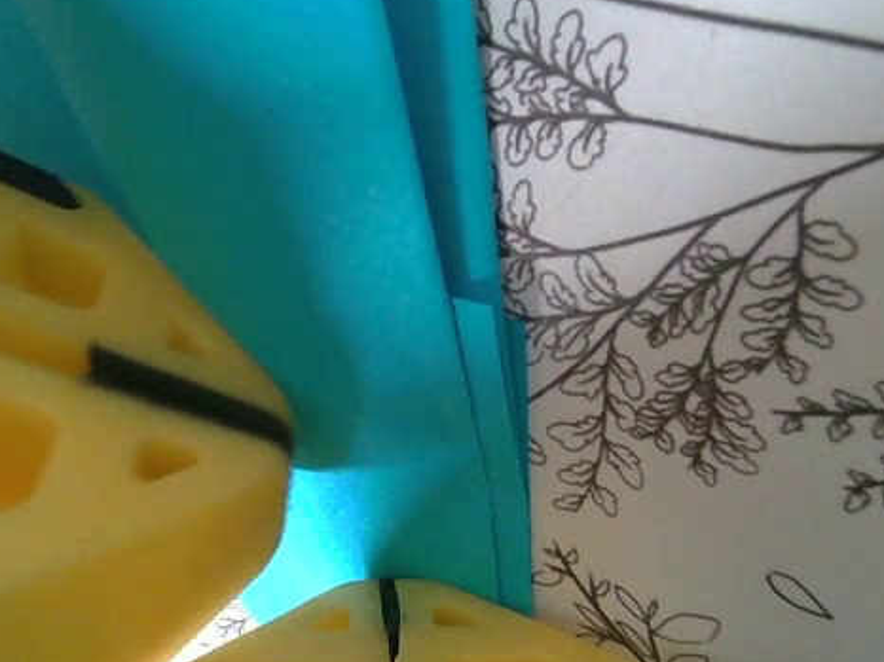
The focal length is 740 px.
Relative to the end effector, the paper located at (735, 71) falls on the right.
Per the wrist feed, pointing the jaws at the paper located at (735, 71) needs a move up.
